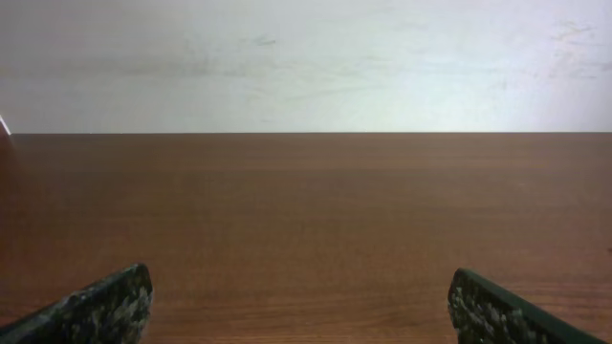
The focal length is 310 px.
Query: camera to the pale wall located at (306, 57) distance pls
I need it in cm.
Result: 55.9
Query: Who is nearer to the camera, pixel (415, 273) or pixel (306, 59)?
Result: pixel (415, 273)
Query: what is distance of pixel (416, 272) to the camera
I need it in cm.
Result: 31.8
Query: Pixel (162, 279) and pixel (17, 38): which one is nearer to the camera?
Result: pixel (162, 279)
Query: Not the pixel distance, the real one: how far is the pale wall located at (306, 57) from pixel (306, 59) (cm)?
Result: 0.3
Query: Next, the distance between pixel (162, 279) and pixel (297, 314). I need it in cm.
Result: 14.1
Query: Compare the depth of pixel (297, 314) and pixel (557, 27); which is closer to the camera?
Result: pixel (297, 314)
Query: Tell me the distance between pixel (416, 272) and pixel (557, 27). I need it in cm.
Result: 53.8
